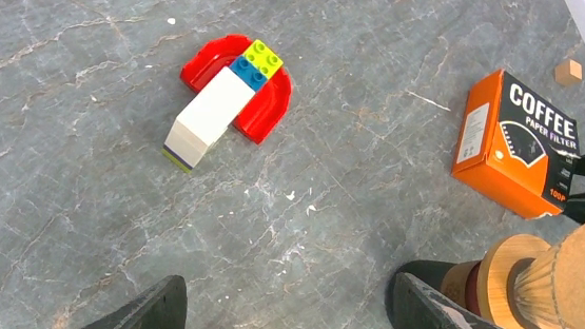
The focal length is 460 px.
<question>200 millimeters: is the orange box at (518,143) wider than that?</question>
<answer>no</answer>
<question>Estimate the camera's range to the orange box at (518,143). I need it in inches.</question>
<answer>20.6 inches</answer>
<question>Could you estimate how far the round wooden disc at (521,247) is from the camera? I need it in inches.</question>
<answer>14.5 inches</answer>
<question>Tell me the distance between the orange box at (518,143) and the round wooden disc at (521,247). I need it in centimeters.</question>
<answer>20.5 centimeters</answer>
